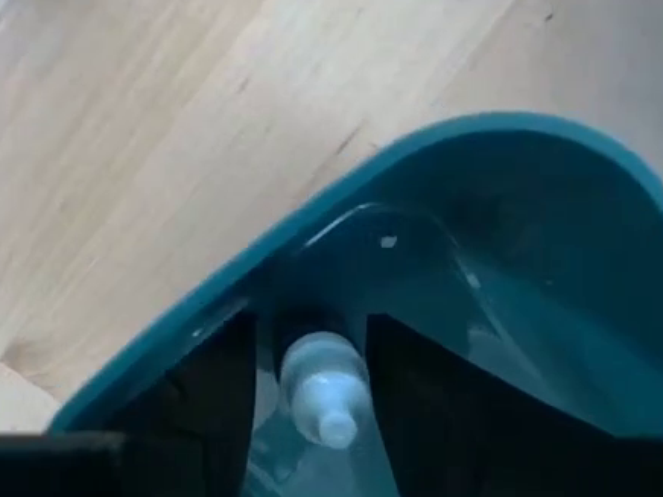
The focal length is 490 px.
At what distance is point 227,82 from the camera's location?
0.117m

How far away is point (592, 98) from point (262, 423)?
0.116m

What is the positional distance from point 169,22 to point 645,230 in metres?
0.103

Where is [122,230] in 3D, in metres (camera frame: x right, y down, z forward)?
(-0.052, -0.005, 0.117)

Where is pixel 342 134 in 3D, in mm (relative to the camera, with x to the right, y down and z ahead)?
(2, -28, 123)

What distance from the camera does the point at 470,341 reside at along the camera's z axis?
0.418 ft

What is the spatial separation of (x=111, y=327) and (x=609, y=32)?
14.4cm

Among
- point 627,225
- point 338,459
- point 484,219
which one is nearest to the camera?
point 627,225

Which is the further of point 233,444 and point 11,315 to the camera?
point 11,315

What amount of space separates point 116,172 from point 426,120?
0.253ft

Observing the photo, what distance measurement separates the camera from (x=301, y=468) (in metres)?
0.128

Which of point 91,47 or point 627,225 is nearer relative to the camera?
point 627,225

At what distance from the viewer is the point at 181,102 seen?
0.379 ft

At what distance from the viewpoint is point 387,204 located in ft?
0.390

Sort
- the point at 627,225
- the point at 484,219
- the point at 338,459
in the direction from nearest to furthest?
the point at 627,225 < the point at 484,219 < the point at 338,459

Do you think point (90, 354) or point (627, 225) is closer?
point (627, 225)

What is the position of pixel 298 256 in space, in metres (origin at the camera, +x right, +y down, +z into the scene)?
(-0.008, 0.002, 0.118)

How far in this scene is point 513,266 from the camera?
0.114 metres

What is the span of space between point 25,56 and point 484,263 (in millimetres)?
118

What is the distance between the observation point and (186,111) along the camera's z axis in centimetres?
11.6

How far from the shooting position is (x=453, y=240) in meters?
0.121

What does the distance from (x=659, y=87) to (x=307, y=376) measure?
11.6 cm

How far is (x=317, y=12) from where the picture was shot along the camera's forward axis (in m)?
0.118
